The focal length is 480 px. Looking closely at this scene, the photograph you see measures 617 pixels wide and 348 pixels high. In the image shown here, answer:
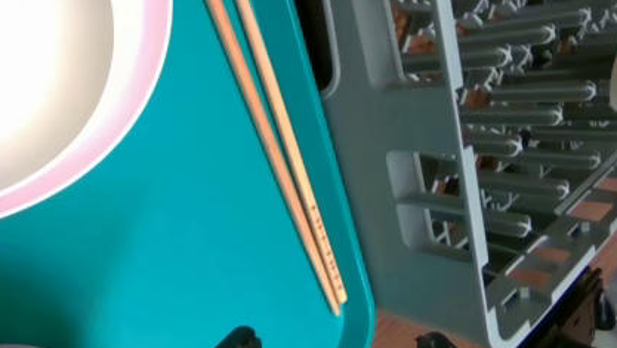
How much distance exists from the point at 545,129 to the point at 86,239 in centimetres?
39.5

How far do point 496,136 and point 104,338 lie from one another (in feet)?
0.771

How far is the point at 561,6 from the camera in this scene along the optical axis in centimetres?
42.2

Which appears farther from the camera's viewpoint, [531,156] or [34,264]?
[531,156]

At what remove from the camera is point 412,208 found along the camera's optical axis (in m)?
0.271

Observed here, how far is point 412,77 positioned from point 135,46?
0.424 feet

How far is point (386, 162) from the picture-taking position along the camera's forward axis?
0.865 ft

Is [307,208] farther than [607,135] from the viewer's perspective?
No

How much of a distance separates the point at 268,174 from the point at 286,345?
0.355ft

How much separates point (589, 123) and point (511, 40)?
0.736 ft

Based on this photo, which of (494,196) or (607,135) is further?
(607,135)

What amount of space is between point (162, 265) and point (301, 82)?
0.400ft

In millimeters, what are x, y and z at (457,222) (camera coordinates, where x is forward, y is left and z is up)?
(260, -82, -27)

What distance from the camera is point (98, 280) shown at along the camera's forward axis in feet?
0.742

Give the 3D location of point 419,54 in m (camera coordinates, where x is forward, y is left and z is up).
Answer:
(0.246, -0.057, 0.062)

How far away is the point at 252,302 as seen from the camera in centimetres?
27.8

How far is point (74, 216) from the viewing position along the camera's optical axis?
0.713 ft

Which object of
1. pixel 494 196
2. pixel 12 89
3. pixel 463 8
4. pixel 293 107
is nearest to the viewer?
pixel 12 89

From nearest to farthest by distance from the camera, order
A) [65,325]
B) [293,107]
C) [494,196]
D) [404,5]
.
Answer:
1. [65,325]
2. [293,107]
3. [404,5]
4. [494,196]

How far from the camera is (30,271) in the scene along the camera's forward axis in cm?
20.9

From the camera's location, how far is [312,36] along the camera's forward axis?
265 millimetres

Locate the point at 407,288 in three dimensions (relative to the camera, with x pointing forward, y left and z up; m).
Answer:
(0.293, -0.062, -0.070)

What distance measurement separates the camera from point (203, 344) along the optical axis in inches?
10.32
